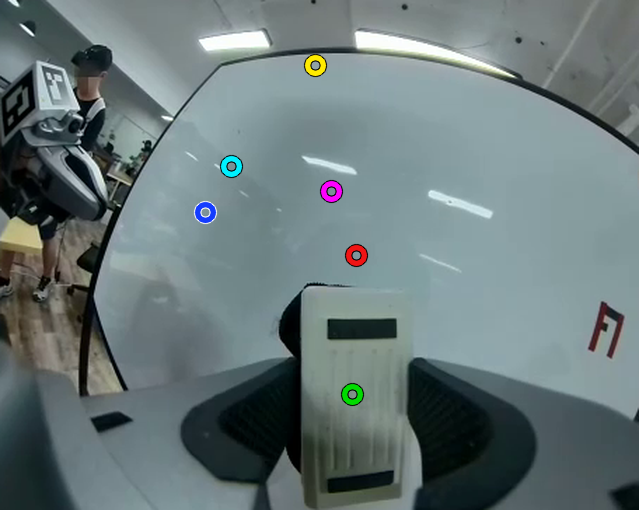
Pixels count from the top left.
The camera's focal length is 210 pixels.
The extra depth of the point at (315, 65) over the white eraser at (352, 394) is 11.3 inches.
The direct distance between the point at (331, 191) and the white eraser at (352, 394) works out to 9.3 inches.
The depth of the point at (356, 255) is 9.2 inches.
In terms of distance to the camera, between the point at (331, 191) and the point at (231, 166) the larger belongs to the point at (231, 166).
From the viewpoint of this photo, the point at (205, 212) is 13.9 inches away.
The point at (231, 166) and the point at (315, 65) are 11.1 inches apart.
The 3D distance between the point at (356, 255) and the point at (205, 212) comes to 11.0 inches.
